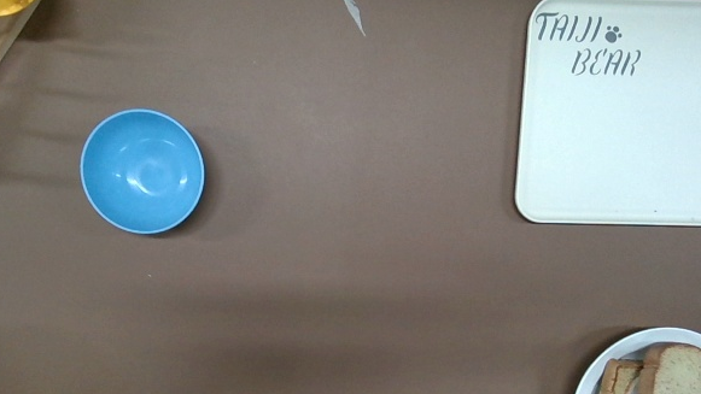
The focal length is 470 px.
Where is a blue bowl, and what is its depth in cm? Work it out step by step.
Position in the image: (141, 160)
Opposite edges: (142, 109), (142, 233)
Span in pixels = 233 - 109 = 124 px
Physical span: about 13.6 cm
Depth = focal length * physical span / span in pixels = 470 * 13.6 / 124 = 51.5 cm
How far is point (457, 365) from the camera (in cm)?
60.6
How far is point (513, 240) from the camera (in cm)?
58.5
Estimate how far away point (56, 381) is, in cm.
59.2
